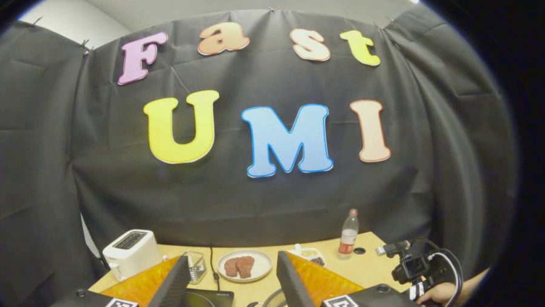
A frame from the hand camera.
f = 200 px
what's the real distance the spot at pixel <368, 137> to the spot at pixel <101, 114>
a. 104 inches b. 54 inches
b
Checking: how far is the spot at pixel <368, 137> from my camera right now?
a. 57 inches b. 34 inches
b
Which is the more distant of the spot at pixel <166, 39> and the spot at pixel <241, 296>?
a. the spot at pixel <241, 296> b. the spot at pixel <166, 39>
b
What distance separates the spot at pixel <101, 114> from the camera?
a. 59 inches b. 28 inches
b
How far off is the spot at pixel <347, 239> from whoever took this picture?
a. 26 inches b. 43 inches
a
is the spot at pixel <219, 277> closer than 16 inches to the camera
a. Yes b. No
b
Need depth of the spot at pixel <118, 165> from the camera.
a. 50 inches b. 29 inches c. 87 inches
b
